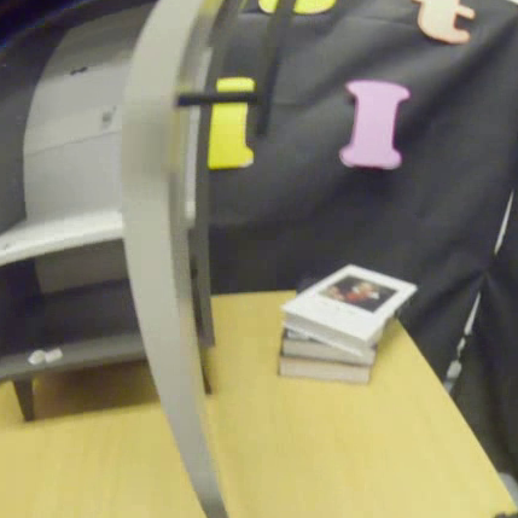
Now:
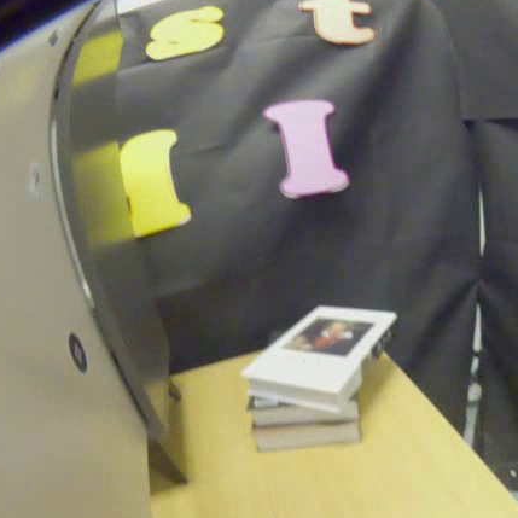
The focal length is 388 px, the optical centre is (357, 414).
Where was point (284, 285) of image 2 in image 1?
[314, 240]
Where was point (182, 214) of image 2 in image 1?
[246, 158]
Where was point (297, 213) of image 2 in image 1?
[346, 179]
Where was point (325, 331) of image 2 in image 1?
[355, 287]
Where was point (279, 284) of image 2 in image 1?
[313, 239]
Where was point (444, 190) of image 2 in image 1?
[482, 189]
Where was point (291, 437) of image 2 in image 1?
[311, 369]
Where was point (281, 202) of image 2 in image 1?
[336, 167]
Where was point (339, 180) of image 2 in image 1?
[393, 160]
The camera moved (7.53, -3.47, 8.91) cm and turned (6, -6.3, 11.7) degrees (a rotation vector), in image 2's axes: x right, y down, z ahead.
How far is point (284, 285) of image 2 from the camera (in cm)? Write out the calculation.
Same point in image 1: (314, 240)
Lens distortion: too large to triangulate
Depth ≈ 79.2 cm
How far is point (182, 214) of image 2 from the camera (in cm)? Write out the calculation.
Same point in image 1: (246, 158)
Lens distortion: too large to triangulate
Depth ≈ 62.8 cm
